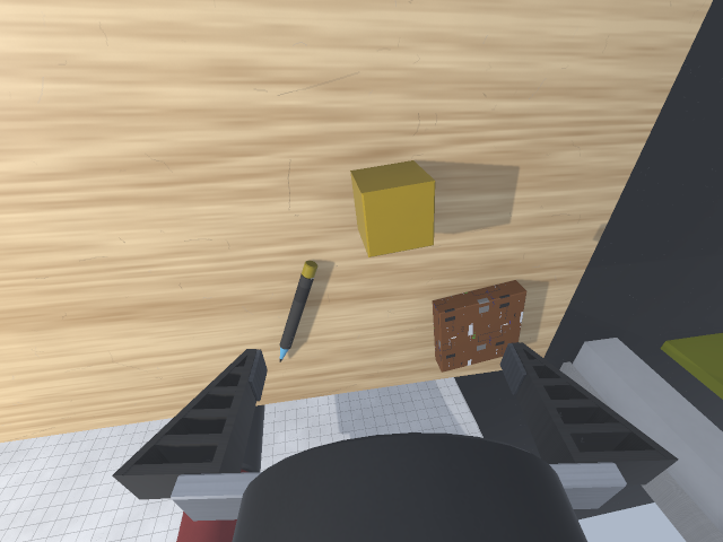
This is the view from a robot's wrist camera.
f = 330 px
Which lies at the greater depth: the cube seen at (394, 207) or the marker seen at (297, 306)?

The marker.

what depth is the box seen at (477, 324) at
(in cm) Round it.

~33 centimetres.

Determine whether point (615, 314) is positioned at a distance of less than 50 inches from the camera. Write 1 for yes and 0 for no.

0

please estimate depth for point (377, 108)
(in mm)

~223 millimetres.

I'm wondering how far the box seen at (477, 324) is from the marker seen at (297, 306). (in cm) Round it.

~18 centimetres.

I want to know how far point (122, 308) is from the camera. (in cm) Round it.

~27 centimetres.

